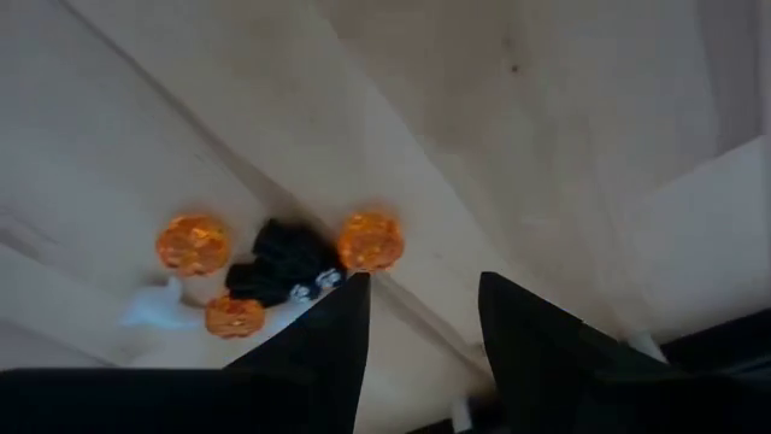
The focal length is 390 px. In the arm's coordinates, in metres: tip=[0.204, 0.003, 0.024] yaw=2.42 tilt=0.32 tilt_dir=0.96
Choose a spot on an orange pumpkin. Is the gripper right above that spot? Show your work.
Orange pumpkin: pixel (369, 241)
Spot straight below the gripper: (417, 214)
Error right in the image: about -0.017 m
Error up in the image: about -0.007 m
Image right, in the arm's axes = (cos(yaw), sin(yaw)) = (cos(2.42), sin(2.42)) = (-0.751, 0.661)
Image up, in the arm's axes = (-sin(yaw), cos(yaw)) = (-0.661, -0.751)
Move = error right * image right + error up * image up = -0.017 * (-0.751, 0.661) + (-0.007) * (-0.661, -0.751) = (0.017, -0.006) m
Target = tip + move = (0.204, 0.003) + (0.017, -0.006) = (0.221, -0.003) m
Distance to move = sqrt(0.017^2 + (-0.006)^2) = 0.018 m
Lined up (within 0.02 m)? 0.018 < 0.02, so yes
